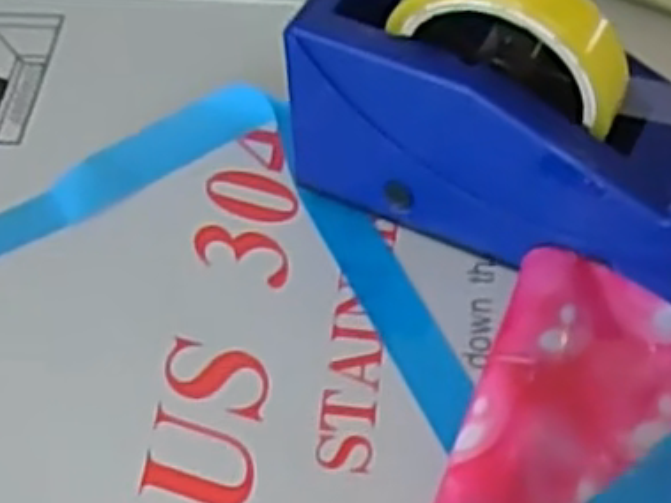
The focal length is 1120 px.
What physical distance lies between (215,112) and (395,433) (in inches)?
7.40

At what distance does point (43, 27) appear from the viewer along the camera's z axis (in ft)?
2.033

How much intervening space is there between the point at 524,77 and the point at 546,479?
0.154m

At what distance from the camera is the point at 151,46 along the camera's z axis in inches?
24.14

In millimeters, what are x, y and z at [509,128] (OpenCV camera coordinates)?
(67, -47, 435)

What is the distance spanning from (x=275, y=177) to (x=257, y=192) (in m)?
0.012

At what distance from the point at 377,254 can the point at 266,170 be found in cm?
7.4

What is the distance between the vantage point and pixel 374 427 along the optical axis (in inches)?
17.94

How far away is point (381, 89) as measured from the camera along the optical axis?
1.491ft

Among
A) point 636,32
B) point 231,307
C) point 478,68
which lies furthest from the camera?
point 636,32

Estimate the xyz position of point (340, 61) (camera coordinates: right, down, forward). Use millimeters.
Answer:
(2, -76, 455)

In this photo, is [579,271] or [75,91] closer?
[579,271]

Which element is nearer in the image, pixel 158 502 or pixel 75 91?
pixel 158 502

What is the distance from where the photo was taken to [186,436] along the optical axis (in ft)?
1.506

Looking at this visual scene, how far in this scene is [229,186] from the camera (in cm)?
54.0

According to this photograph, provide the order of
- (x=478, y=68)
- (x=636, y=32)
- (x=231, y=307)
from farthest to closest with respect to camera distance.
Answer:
(x=636, y=32), (x=231, y=307), (x=478, y=68)

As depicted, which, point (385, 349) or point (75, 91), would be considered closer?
point (385, 349)

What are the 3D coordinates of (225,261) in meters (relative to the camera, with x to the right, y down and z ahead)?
(-0.050, 0.005, 0.515)

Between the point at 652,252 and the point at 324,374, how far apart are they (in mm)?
142

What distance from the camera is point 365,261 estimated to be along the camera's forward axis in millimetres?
507

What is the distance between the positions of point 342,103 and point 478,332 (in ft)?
0.368

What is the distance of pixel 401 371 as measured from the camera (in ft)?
1.541

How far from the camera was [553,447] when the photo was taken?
1.393ft
